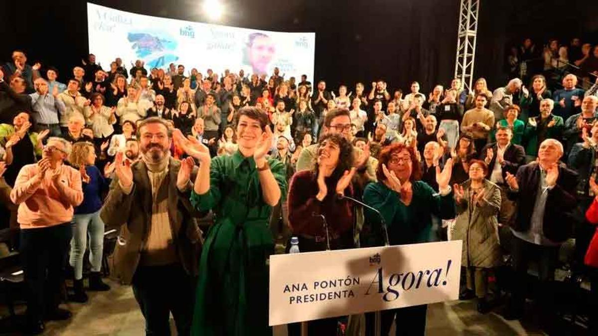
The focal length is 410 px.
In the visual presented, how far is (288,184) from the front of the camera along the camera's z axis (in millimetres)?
2920

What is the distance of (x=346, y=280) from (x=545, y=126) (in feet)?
14.6

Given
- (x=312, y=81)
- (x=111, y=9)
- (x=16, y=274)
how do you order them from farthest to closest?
1. (x=312, y=81)
2. (x=111, y=9)
3. (x=16, y=274)

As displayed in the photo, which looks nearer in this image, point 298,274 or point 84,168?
point 298,274

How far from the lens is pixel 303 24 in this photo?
1081 centimetres

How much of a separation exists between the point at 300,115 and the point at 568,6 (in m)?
6.49

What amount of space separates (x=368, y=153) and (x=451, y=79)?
7.88m

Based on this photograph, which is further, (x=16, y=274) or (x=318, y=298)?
(x=16, y=274)

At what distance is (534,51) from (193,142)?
8.70 meters

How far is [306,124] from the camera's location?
7.29m

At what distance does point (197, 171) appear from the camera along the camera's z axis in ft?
8.38

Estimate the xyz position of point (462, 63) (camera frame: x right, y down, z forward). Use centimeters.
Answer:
(384, -245, 970)

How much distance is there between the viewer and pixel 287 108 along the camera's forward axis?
7.92m

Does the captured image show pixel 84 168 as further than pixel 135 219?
Yes

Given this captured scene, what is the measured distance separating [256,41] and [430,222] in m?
8.32

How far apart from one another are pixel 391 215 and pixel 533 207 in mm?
1592

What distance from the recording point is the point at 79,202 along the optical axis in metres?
3.27

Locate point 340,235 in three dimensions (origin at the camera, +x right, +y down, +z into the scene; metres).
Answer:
(0.28, 0.46, 2.82)

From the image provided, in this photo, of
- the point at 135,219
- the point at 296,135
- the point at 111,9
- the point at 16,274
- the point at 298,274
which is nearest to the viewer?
the point at 298,274

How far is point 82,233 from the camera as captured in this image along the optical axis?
3793 millimetres

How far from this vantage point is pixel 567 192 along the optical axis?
3459mm

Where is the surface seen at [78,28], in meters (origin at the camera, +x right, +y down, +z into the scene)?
(-4.22, -2.68, 7.91)

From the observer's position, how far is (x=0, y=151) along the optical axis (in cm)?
430
